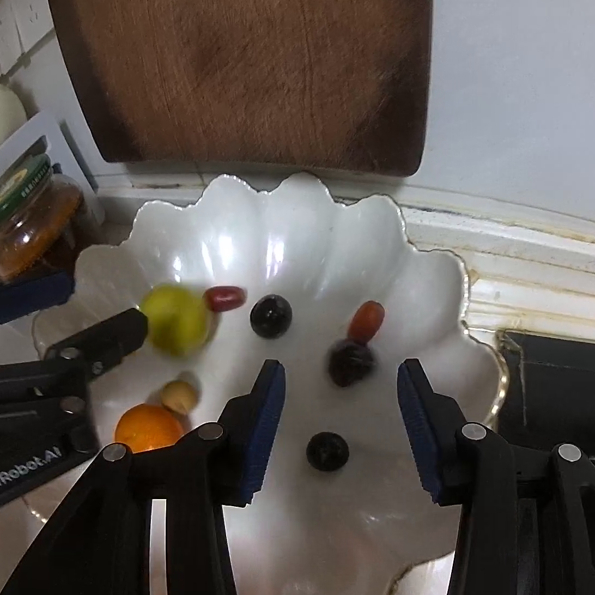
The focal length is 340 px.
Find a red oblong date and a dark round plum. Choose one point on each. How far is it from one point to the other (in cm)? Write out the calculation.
Red oblong date: pixel (368, 319), depth ≈ 20.1 cm
Dark round plum: pixel (350, 360), depth ≈ 19.2 cm
Difference in the image plane ≈ 2.6 cm
Depth difference = 20.1 - 19.2 = 0.9 cm
Straight-line distance = √(difference in the image plane² + depth difference²) = √(2.6² + 0.9²) = 2.8 cm
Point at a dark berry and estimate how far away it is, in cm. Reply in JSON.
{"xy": [325, 449], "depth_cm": 15.9}
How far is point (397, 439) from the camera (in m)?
0.162
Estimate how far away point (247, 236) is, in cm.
24.2
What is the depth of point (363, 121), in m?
0.157
